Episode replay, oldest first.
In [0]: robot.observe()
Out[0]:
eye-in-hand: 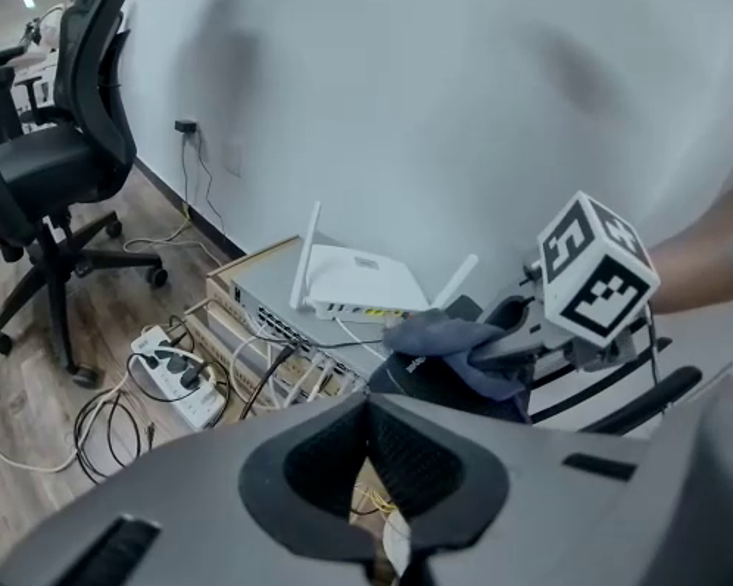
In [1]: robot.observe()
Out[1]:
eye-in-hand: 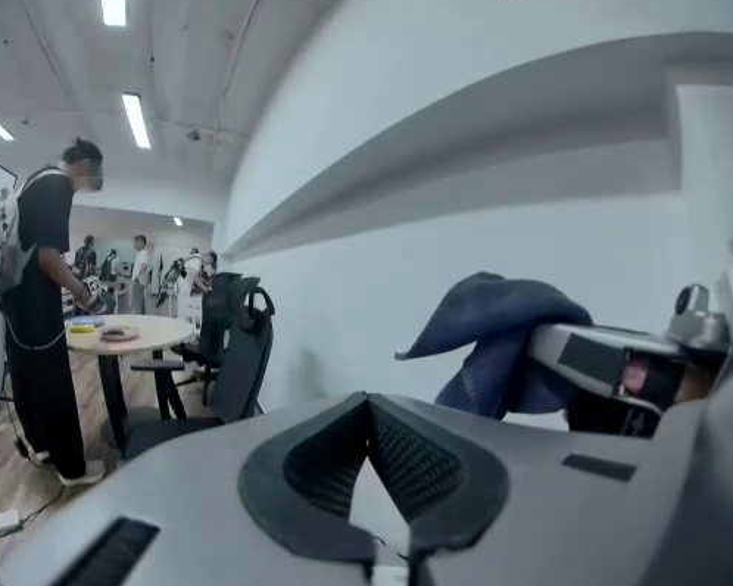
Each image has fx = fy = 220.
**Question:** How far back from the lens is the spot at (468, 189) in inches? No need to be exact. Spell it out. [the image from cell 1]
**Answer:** Seventeen inches.

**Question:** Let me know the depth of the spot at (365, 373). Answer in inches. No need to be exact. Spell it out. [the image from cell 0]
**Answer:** Ten inches.

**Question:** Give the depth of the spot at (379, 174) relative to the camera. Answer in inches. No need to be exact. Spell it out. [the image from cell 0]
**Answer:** Fifteen inches.

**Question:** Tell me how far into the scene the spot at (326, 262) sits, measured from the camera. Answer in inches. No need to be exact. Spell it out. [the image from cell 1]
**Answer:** Thirty-five inches.

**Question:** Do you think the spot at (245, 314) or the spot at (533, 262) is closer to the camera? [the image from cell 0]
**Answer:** The spot at (533, 262).

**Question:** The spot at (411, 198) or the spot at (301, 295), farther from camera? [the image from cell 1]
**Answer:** The spot at (301, 295).

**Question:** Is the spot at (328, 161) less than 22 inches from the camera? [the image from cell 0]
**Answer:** Yes.

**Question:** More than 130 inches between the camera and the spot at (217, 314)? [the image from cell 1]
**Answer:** No.

